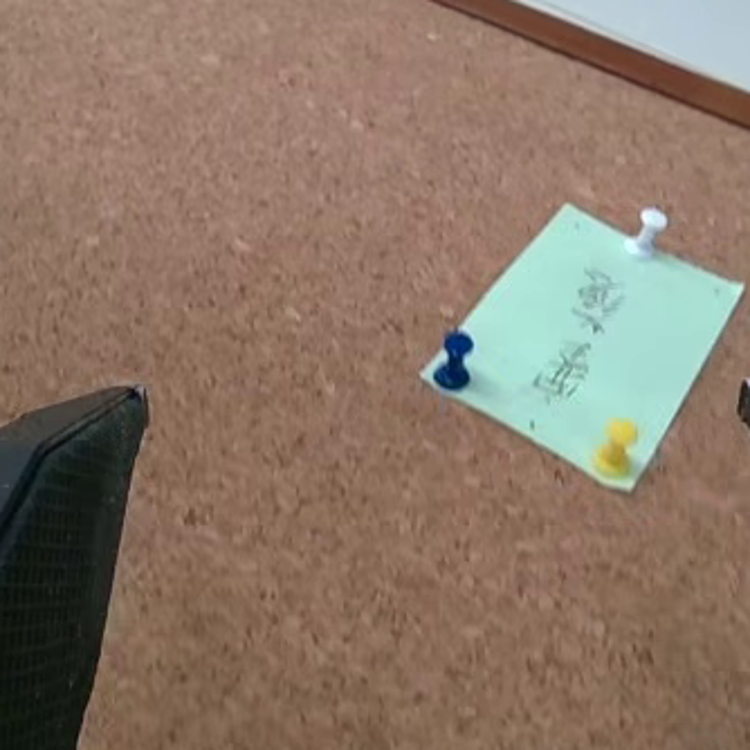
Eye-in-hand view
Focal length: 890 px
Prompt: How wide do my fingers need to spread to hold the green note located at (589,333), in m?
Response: about 0.050 m

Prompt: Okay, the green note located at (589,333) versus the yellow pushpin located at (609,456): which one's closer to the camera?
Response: the yellow pushpin

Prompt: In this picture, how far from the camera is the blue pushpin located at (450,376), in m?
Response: about 0.191 m

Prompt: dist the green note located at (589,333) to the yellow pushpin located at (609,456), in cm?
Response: about 3.7 cm

